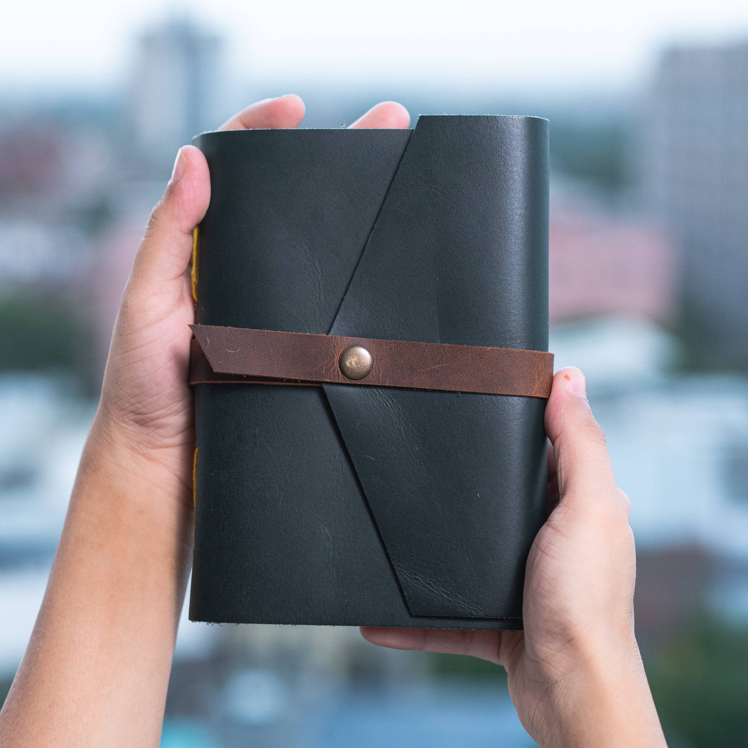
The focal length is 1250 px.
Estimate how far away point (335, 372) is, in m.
0.466
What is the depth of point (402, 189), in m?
0.470
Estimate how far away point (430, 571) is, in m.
0.468
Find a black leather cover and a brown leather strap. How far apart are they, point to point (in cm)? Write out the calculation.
Black leather cover: at (373, 449), depth: about 46.9 cm
Brown leather strap: at (384, 372), depth: about 46.5 cm
Offset across the image: about 2.9 cm
Depth offset = 46.9 - 46.5 = 0.4 cm
Total distance = sqrt(offset across the image^2 + depth offset^2) = sqrt(2.9^2 + 0.4^2) = 2.9 cm
